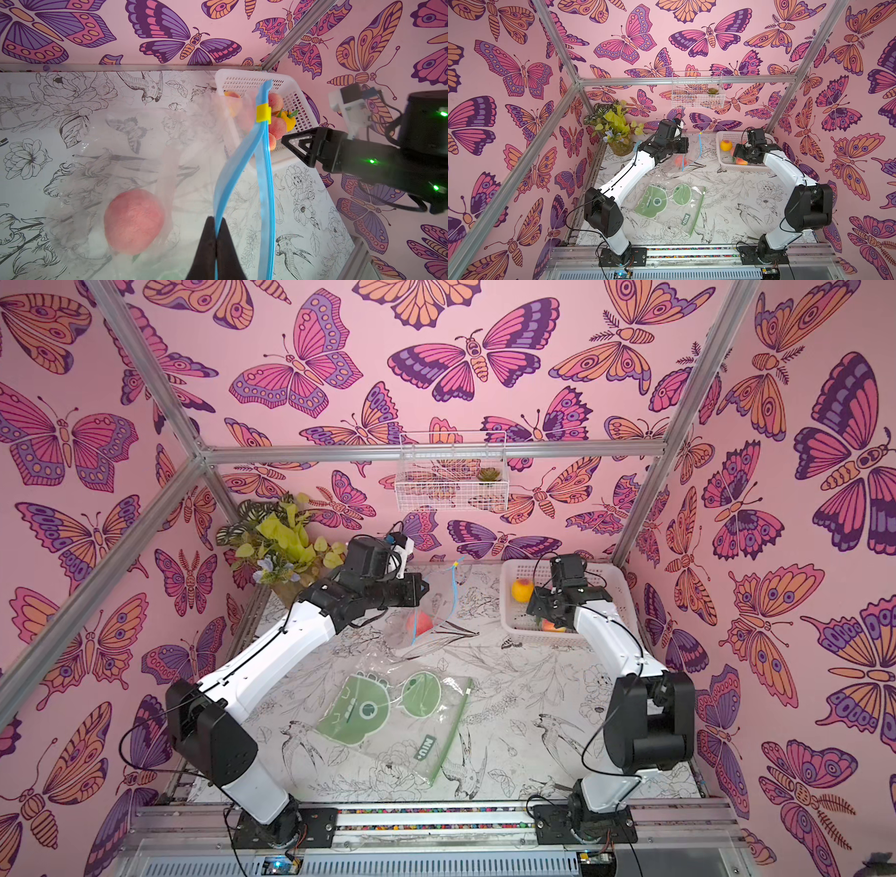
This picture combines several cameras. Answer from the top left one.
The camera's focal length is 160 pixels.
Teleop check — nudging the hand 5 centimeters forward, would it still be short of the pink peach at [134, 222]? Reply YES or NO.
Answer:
YES.
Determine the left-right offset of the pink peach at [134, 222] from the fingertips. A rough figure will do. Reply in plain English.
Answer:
12 centimeters to the left, more or less.
